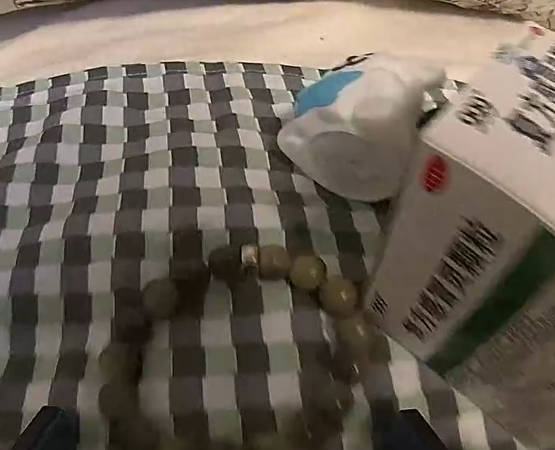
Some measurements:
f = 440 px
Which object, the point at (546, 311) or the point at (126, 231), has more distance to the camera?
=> point at (126, 231)
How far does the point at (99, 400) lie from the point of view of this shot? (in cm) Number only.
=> 10.8
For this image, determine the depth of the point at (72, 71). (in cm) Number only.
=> 20.1
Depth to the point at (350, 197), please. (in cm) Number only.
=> 16.2
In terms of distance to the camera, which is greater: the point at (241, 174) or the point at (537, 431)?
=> point at (241, 174)
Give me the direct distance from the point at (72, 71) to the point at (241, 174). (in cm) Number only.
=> 11.8
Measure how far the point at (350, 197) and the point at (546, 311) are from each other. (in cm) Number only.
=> 9.5
